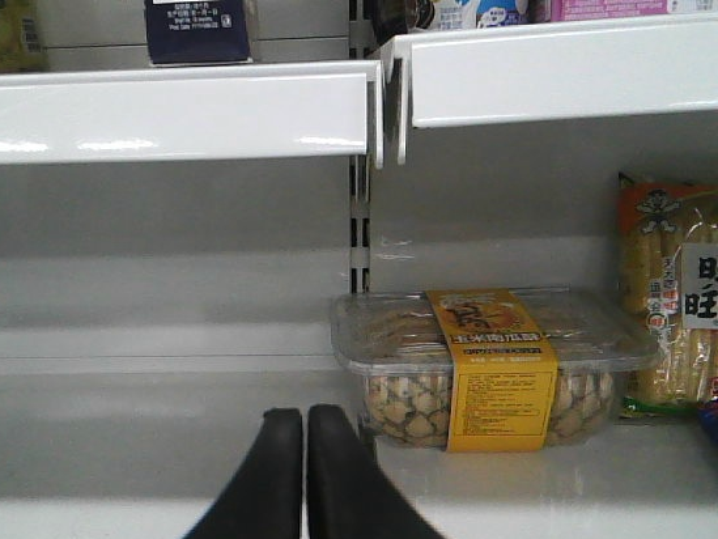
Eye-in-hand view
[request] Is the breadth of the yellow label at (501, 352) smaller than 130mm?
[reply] Yes
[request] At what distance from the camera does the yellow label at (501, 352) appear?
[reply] I'd estimate 47.5cm.
